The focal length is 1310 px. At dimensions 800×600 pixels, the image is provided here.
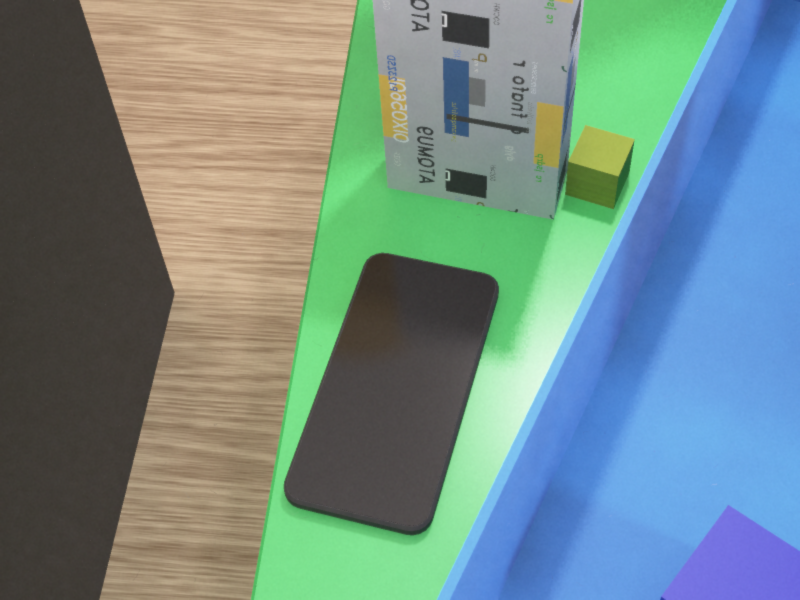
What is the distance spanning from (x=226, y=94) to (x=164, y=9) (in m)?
0.220

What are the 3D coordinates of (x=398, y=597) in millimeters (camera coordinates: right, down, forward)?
(-1, 141, 619)

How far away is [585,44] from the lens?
0.819 metres

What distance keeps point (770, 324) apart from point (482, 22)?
22.3 centimetres

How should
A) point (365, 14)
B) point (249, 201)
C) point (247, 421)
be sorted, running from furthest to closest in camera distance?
point (249, 201)
point (247, 421)
point (365, 14)

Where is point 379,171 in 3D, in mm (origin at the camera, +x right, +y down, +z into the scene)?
(-12, -76, 768)

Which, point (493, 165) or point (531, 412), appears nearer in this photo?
point (531, 412)

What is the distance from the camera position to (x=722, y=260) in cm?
71.7

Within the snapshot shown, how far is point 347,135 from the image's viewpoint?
0.785 metres

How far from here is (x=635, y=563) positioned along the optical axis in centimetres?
62.0

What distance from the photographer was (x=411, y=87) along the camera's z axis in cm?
68.4

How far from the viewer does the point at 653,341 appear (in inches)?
27.15

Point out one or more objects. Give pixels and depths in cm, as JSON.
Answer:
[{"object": "block", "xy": [599, 166], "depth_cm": 72.5}]

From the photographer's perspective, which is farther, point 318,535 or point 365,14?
point 365,14

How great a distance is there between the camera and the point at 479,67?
658 mm

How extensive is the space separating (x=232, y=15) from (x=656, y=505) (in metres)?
1.573

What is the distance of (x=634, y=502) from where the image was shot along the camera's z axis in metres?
0.638

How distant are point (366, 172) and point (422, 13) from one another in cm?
14.8
